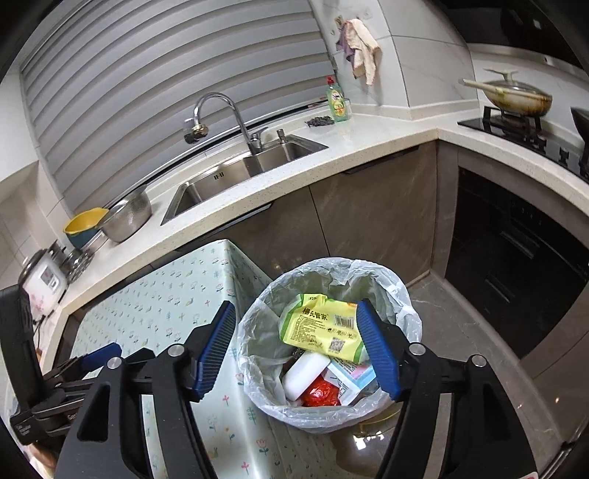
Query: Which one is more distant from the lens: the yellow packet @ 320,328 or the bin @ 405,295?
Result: the yellow packet
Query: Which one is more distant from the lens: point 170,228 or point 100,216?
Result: point 100,216
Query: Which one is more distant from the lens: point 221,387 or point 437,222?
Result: point 437,222
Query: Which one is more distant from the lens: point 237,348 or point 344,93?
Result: point 344,93
